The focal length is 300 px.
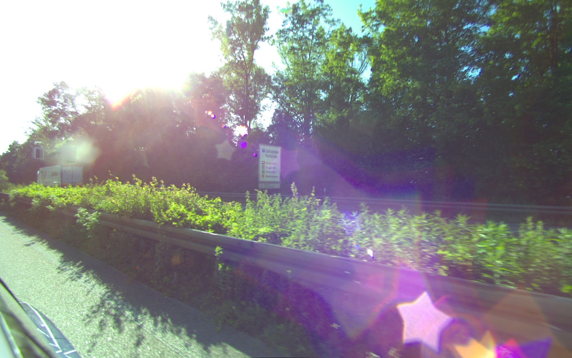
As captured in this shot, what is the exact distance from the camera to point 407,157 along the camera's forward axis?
18852 mm

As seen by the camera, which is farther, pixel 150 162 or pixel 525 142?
pixel 150 162

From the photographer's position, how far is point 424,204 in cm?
1535

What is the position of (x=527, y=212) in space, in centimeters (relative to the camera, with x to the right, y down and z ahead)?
(1053, 142, 1273)

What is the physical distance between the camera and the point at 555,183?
14.3 m

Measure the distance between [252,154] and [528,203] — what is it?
1954 cm

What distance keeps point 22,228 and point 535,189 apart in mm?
21702

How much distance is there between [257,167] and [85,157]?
160 ft

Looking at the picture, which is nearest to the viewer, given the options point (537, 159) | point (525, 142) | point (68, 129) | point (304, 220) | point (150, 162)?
point (304, 220)

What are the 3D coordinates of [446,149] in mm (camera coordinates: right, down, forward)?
(9600, -1610, 17302)

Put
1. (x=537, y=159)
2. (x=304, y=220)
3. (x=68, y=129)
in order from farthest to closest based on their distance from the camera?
(x=68, y=129), (x=537, y=159), (x=304, y=220)

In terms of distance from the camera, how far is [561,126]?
549 inches

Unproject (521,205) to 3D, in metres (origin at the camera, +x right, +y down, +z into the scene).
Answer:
(10.28, 1.15, 12.75)

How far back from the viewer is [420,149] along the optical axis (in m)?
18.9

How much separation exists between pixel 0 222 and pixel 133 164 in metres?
36.0

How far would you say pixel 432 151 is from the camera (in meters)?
18.5

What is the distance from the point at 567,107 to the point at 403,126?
875cm

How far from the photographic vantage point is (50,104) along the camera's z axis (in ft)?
185

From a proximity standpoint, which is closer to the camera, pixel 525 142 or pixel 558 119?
pixel 558 119

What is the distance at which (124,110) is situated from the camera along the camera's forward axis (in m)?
55.9

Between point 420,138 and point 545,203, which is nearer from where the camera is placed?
point 545,203

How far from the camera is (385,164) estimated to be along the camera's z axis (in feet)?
65.5

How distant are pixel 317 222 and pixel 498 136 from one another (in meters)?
11.2
